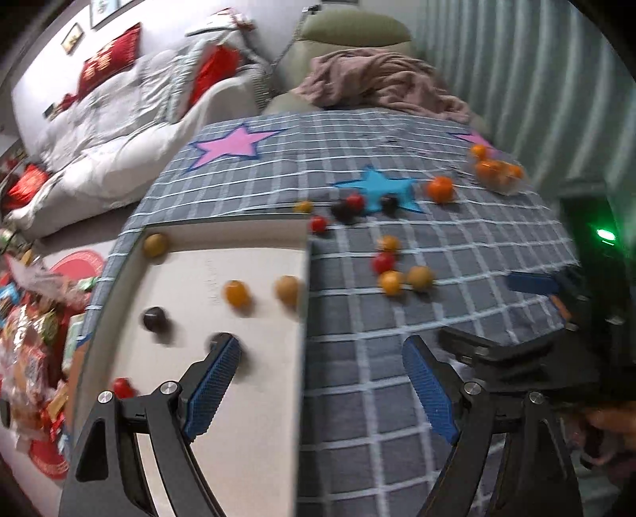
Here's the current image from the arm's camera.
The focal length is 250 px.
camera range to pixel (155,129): 84.0 cm
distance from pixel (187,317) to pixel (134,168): 112.9 cm
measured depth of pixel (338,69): 69.9 cm
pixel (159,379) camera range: 16.5 cm
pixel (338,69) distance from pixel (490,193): 77.3 cm
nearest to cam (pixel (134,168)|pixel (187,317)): pixel (187,317)
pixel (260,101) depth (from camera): 80.5 cm
